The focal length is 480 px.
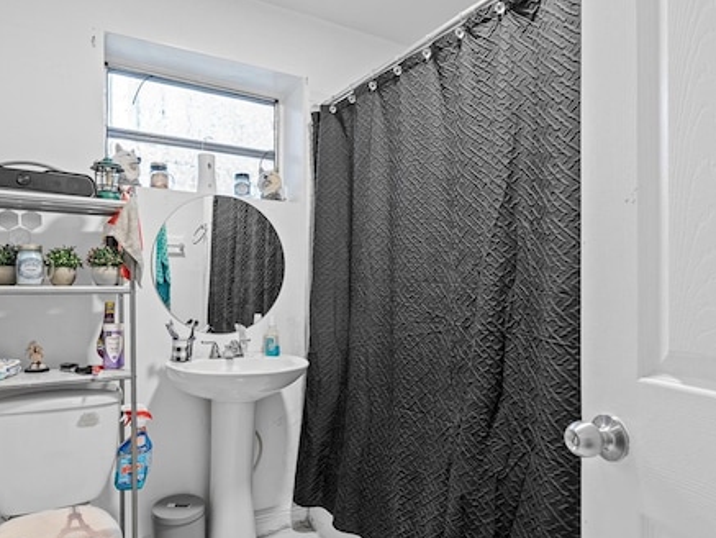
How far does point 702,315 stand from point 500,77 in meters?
0.94

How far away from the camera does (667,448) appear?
69 centimetres

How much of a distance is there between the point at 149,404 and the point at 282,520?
88cm

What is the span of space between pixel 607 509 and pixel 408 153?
4.17ft

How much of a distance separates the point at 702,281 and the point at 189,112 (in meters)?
2.19

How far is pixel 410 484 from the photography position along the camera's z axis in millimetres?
1636

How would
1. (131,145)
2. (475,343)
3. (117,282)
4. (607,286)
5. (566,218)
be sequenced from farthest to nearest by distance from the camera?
(131,145) > (117,282) > (475,343) > (566,218) > (607,286)

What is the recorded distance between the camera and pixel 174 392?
2.00 m

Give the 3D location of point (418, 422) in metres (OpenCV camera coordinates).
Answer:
(0.20, 0.52, 1.63)

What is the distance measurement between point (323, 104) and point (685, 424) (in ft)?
6.36

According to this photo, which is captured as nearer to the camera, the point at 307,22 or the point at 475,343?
the point at 475,343

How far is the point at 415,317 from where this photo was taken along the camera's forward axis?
167 centimetres

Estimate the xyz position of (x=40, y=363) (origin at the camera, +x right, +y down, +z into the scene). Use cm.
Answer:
(-114, 34, 159)

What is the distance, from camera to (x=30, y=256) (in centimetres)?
150

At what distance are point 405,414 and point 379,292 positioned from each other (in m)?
0.46

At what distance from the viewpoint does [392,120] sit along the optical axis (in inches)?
73.2

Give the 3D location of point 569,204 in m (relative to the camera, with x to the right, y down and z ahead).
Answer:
(0.48, -0.15, 1.18)

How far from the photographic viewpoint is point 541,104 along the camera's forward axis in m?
1.27

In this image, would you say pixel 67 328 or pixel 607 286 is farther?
pixel 67 328

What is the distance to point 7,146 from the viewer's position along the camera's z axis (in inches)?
65.9

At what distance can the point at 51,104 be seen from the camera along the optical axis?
1.77 m

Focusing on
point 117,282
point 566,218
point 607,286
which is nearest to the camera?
point 607,286
